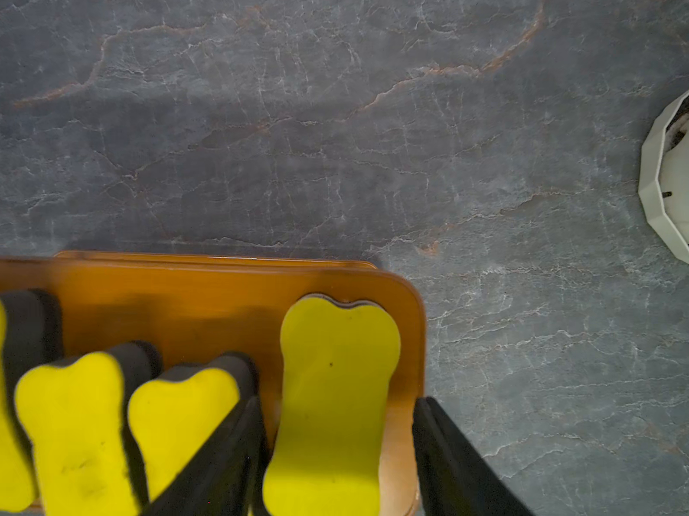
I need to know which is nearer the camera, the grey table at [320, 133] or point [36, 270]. Point [36, 270]
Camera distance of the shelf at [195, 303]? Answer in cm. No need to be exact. 11 cm
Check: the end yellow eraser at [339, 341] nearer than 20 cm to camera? Yes
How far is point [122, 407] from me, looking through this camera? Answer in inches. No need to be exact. 4 in
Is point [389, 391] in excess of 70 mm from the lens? Yes
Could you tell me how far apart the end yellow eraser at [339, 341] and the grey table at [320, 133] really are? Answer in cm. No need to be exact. 21 cm
